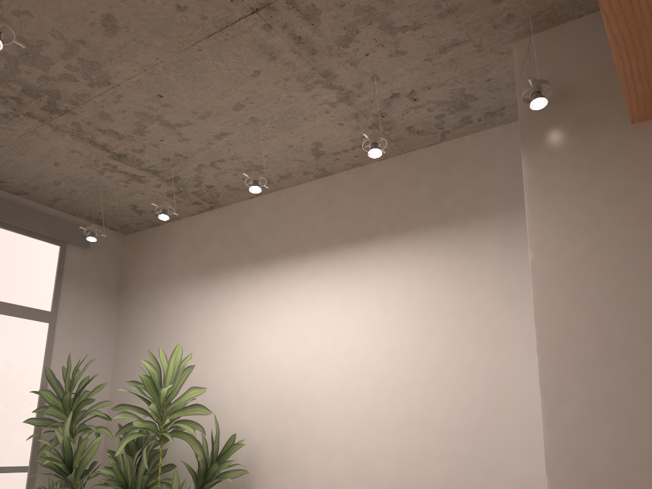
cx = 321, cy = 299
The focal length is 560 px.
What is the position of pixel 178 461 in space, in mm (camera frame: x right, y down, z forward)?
(-1138, 1292, 4460)

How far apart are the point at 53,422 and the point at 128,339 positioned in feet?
3.59

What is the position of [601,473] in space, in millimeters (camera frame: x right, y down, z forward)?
(1076, 671, 2164)

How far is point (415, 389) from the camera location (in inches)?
136

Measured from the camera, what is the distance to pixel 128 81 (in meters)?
3.14

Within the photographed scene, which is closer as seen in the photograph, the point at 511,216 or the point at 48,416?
the point at 511,216

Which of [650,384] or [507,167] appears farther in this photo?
[507,167]

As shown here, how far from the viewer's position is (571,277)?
7.81ft

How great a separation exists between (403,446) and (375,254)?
127 cm

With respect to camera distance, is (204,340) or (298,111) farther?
(204,340)

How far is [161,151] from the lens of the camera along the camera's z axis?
3905mm

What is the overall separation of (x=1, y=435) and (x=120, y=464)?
4.54 ft

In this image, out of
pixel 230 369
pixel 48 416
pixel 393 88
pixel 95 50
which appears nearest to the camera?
pixel 95 50

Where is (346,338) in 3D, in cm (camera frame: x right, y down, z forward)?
(16, 27, 381)

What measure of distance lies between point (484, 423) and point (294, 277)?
5.72ft

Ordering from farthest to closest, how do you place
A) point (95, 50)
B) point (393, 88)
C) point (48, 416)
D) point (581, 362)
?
point (48, 416), point (393, 88), point (95, 50), point (581, 362)

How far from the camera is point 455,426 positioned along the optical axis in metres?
3.25

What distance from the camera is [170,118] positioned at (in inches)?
137

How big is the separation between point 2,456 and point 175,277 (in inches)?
75.9

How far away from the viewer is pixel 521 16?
2606mm

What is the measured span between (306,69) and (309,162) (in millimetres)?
1042

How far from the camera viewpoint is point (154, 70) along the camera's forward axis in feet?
9.99

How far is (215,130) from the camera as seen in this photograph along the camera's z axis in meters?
3.63
